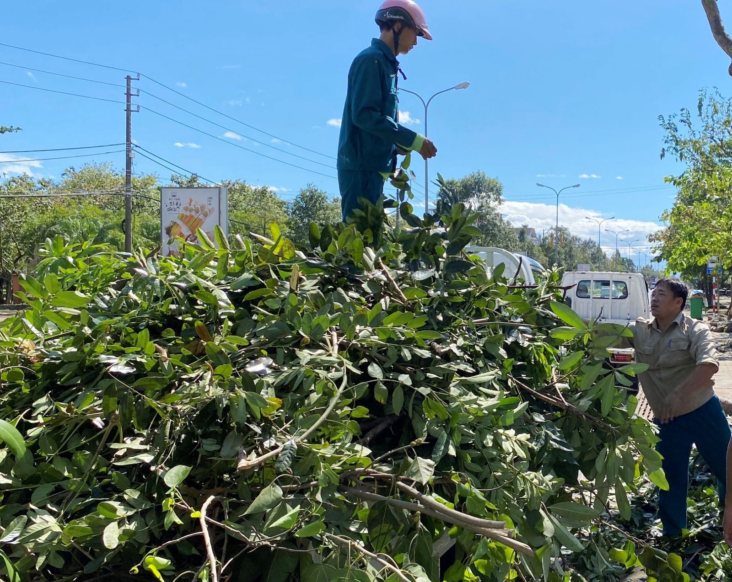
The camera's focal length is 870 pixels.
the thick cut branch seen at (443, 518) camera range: 4.1 m
